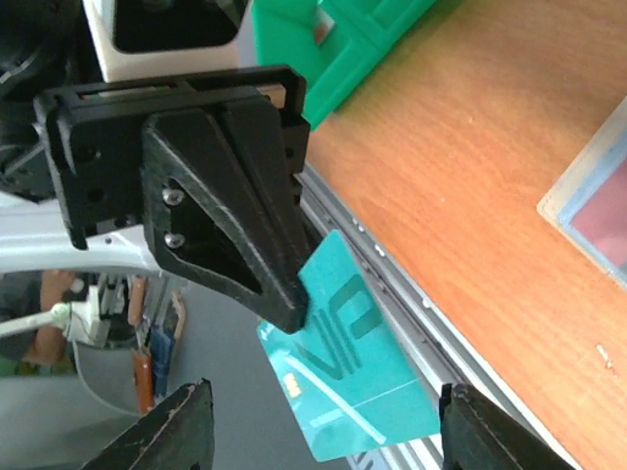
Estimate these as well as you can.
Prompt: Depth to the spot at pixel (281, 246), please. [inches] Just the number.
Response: 5.8

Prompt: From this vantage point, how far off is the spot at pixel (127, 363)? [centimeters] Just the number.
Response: 99.3

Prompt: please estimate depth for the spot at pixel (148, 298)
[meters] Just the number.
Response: 1.008

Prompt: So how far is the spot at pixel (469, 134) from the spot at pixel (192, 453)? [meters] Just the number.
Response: 0.310

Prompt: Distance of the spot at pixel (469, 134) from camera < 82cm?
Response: Yes.

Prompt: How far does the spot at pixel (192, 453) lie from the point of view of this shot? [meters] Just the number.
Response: 0.090

